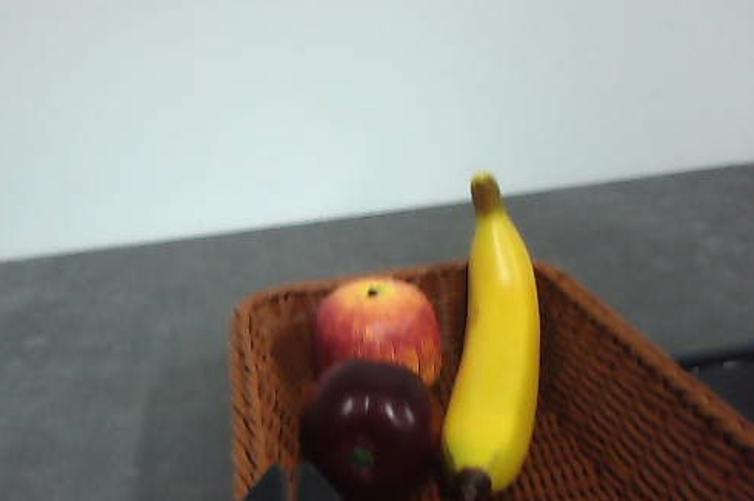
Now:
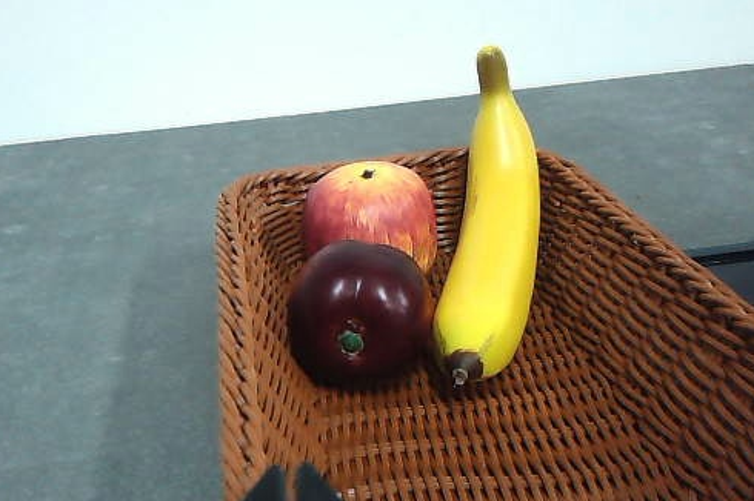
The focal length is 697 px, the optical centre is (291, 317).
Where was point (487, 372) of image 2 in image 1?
[495, 487]
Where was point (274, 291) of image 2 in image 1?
[286, 406]
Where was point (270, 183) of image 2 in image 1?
[280, 299]
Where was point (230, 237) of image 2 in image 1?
[242, 353]
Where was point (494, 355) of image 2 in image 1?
[501, 471]
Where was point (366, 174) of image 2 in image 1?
[371, 293]
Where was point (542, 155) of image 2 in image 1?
[539, 268]
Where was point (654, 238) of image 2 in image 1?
[650, 352]
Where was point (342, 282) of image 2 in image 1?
[351, 399]
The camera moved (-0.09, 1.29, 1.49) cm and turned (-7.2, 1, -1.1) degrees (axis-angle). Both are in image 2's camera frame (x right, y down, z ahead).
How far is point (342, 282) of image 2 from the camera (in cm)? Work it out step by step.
Match in image 1: (351, 399)
Lens distortion: small
With the camera's turn undone = (351, 399) rotated by (7.2, -1, 1.1) degrees = (338, 312)
Disparity in y = 312 - 282 = 30 px
Pixels from centre = 312 - 317 = -5 px
Depth = (focal length * move down - pixels from centre * move ahead) / disparity = (697 * 1.29 - (-5) * 1.49) / 30 = (899.13 - (-7.45)) / 30 = 906.58 / 30 = 30.2 cm
